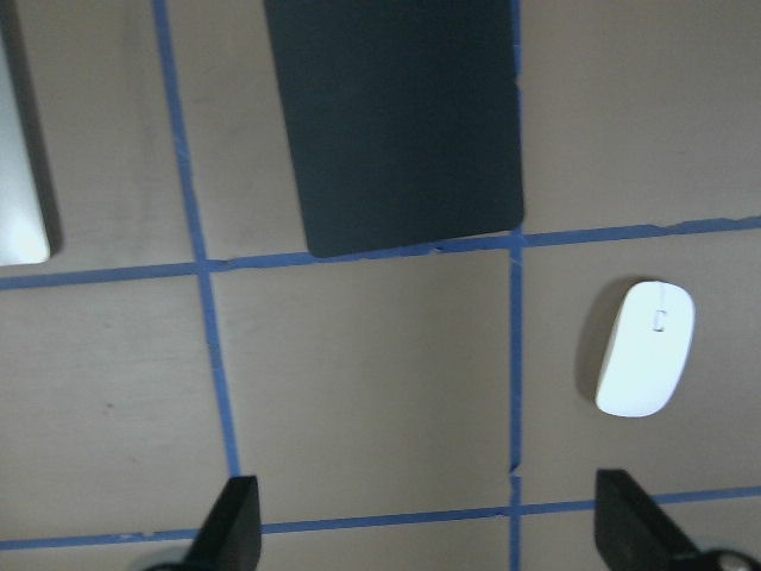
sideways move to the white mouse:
186mm right
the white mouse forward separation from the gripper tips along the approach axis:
256mm
